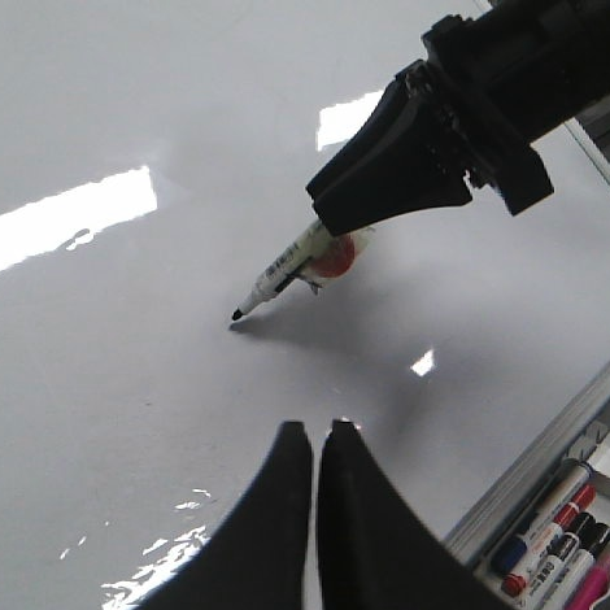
(1) Locate the whiteboard and estimate the distance from the camera (centimetres). Don't guess: give absent if it isn't shown.
Solution: x=57, y=117, 34.9 cm
(2) Does this frame include the marker?
Solution: Yes
